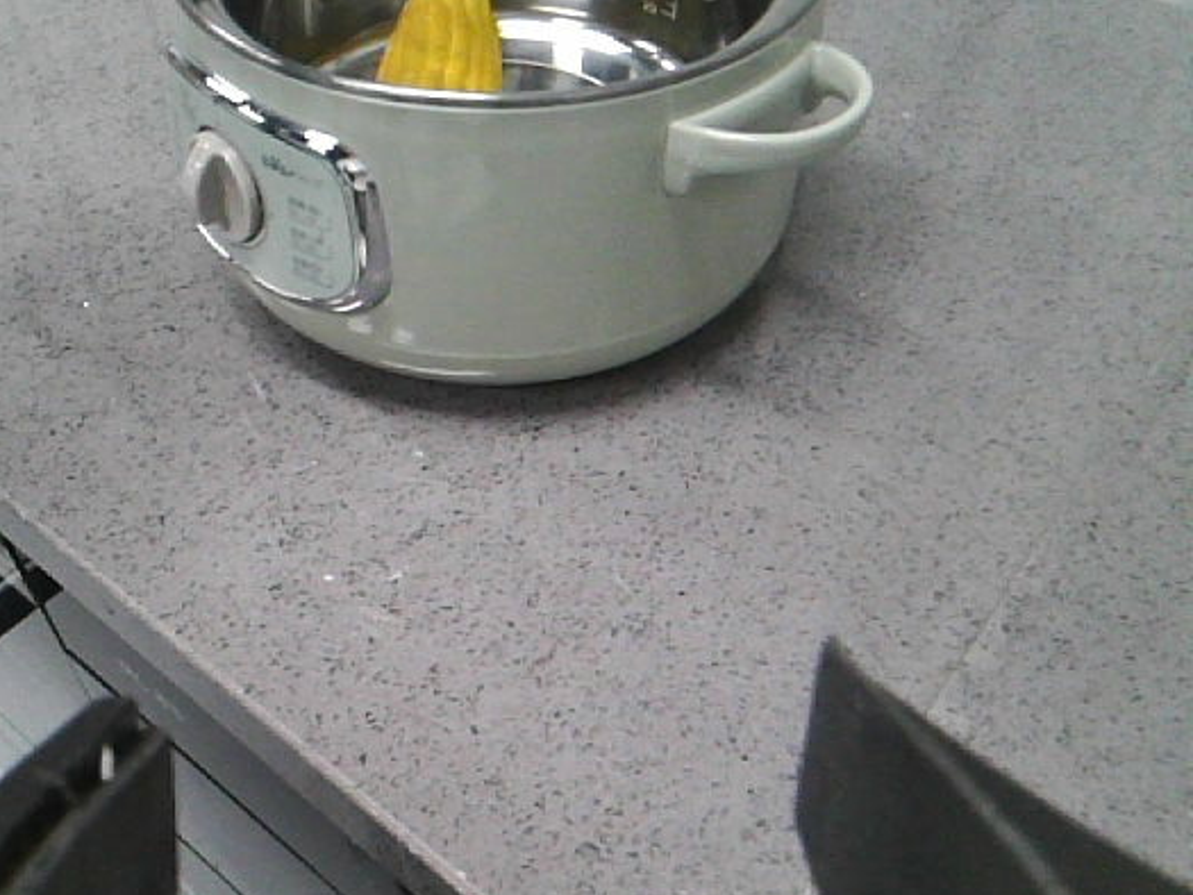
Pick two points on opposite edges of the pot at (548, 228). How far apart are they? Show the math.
Physical size ≈ 20.0 cm
Endpoints: (185, 163), (810, 163)
Size in pixels = 810 - 185 = 625 px
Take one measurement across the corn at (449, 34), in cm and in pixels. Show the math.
Physical size ≈ 4.1 cm
Endpoints: (394, 31), (498, 37)
Size in pixels = √((498 - 394)² + (37 - 31)²) = 104 px
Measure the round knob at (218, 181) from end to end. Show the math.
Physical size ≈ 3.8 cm
Endpoints: (198, 135), (245, 243)
Size in pixels = √((245 - 198)² + (243 - 135)²) = 118 px
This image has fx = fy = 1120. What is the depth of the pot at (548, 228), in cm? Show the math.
Depth = focal length × physical size / size in pixels = 1120 × 20.0 / 625 = 35.8 cm
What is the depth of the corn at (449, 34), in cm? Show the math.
Depth = focal length × physical size / size in pixels = 1120 × 4.1 / 104 = 44.2 cm
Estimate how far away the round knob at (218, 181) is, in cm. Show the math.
Depth = focal length × physical size / size in pixels = 1120 × 3.8 / 118 = 36.1 cm
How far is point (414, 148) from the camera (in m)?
0.34
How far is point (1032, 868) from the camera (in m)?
0.08
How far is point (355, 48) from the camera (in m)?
0.51
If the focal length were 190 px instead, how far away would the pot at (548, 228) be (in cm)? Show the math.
Depth = focal length × physical size / size in pixels = 190 × 20.0 / 625 = 6.1 cm
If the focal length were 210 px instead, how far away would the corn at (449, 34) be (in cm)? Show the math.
Depth = focal length × physical size / size in pixels = 210 × 4.1 / 104 = 8.3 cm
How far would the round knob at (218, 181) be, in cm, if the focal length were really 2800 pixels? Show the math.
Depth = focal length × physical size / size in pixels = 2800 × 3.8 / 118 = 90.2 cm
